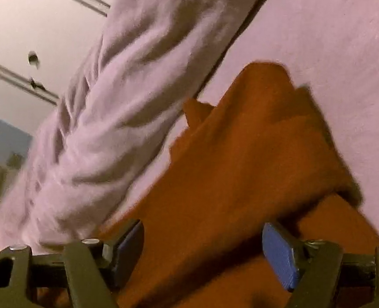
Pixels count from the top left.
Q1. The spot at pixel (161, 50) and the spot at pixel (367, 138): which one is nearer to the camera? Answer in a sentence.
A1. Looking at the spot at pixel (161, 50) and the spot at pixel (367, 138), the camera sits closer to the spot at pixel (367, 138).

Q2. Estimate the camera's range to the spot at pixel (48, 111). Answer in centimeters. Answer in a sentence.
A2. From the viewpoint of this photo, the spot at pixel (48, 111) is 239.9 cm away.

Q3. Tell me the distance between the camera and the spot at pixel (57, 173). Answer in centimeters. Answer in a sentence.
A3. Measured from the camera, the spot at pixel (57, 173) is 58.6 cm away.

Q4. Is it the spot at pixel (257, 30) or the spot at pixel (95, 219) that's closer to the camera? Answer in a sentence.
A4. Checking the spot at pixel (257, 30) against the spot at pixel (95, 219), the one with less depth is the spot at pixel (257, 30).

